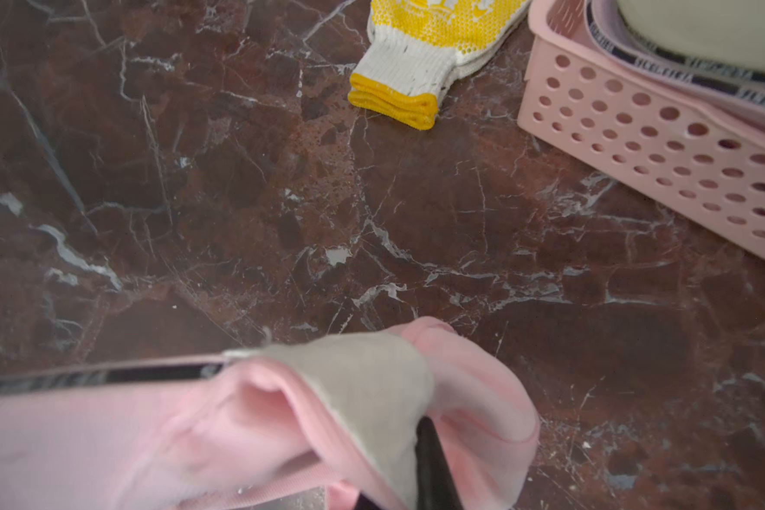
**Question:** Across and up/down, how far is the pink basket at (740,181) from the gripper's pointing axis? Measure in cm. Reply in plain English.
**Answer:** To line the gripper up with the pink basket at (740,181) in its own frame, it should move 17.8 centimeters to the right and 5.4 centimeters up.

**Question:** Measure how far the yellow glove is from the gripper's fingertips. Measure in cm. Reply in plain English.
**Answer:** From the end effector fingertips to the yellow glove it is 26.5 centimeters.

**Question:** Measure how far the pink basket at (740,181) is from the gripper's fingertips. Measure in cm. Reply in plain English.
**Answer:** From the end effector fingertips to the pink basket it is 21.0 centimeters.

